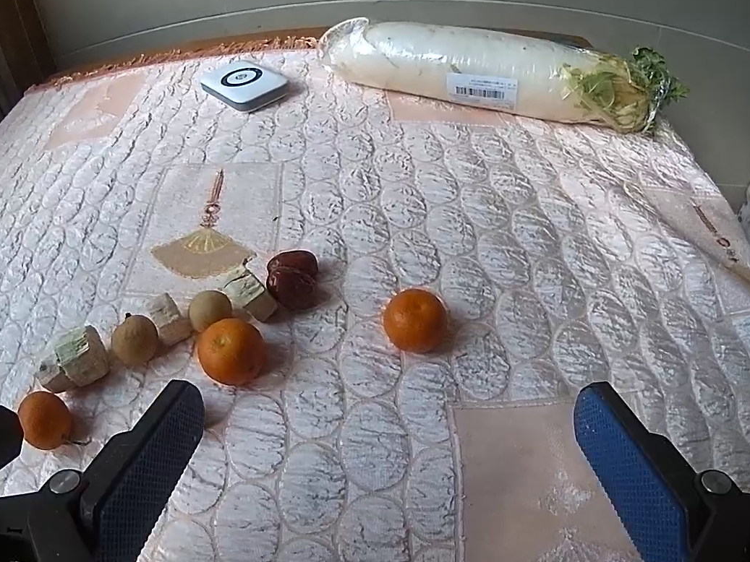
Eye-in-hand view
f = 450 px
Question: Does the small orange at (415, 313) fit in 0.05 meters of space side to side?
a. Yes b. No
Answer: a

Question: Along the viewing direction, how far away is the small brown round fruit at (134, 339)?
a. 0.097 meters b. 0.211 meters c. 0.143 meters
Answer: b

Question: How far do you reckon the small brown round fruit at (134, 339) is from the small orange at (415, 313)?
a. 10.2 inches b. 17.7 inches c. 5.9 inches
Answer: c

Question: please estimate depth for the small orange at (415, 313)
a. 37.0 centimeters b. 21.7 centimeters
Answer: b

